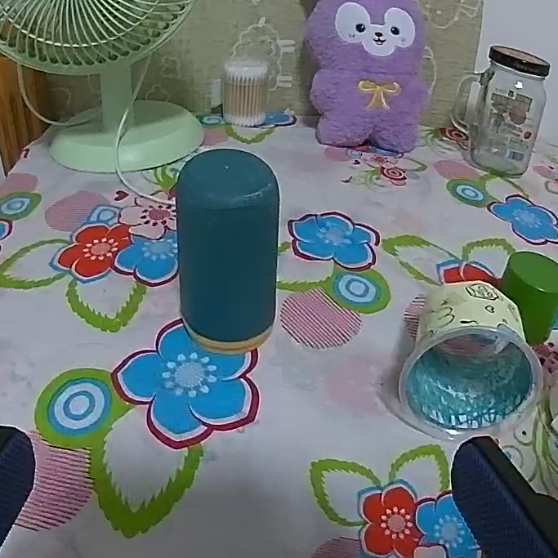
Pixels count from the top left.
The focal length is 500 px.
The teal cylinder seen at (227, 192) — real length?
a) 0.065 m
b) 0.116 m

b

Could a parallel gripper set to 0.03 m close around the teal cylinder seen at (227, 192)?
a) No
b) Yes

a

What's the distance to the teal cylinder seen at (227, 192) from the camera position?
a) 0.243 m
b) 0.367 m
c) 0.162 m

a

